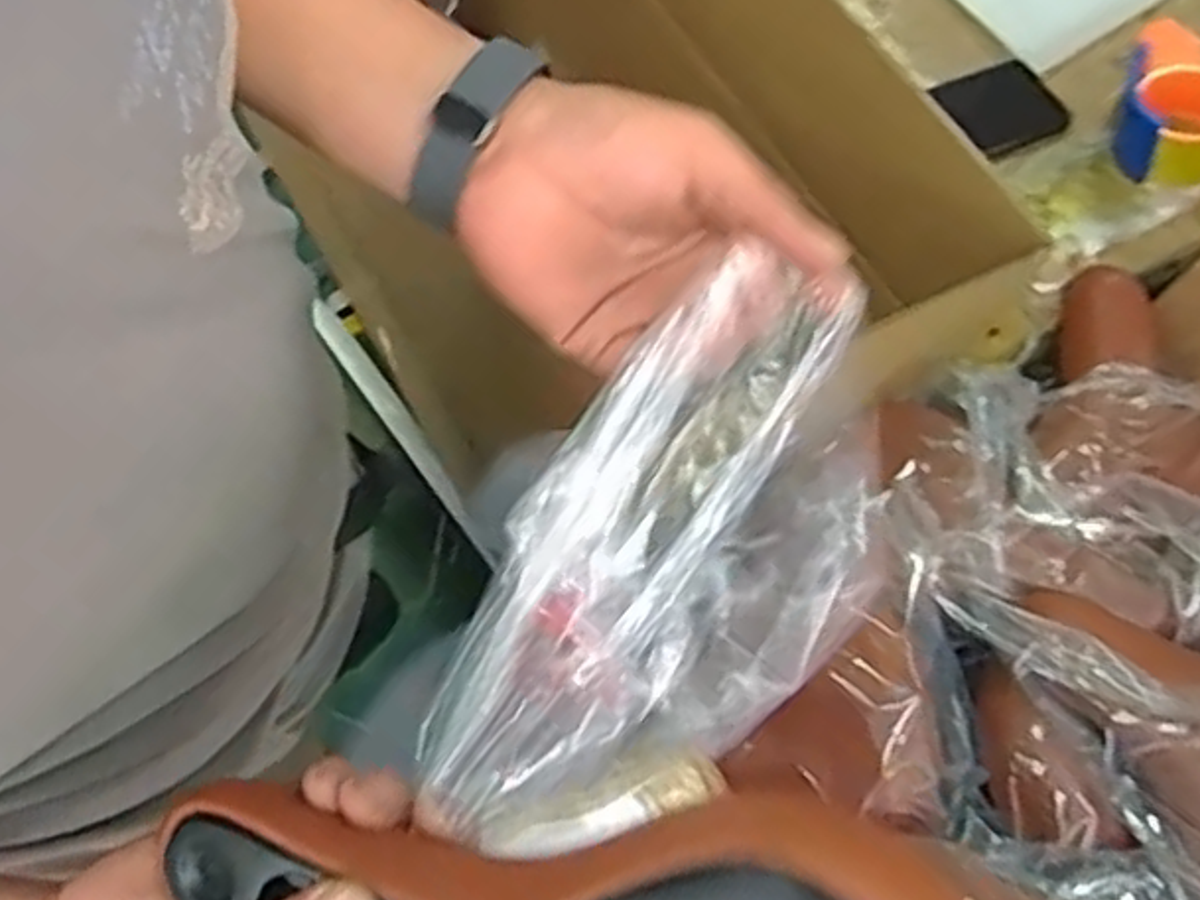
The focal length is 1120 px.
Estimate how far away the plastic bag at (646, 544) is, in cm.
37.2
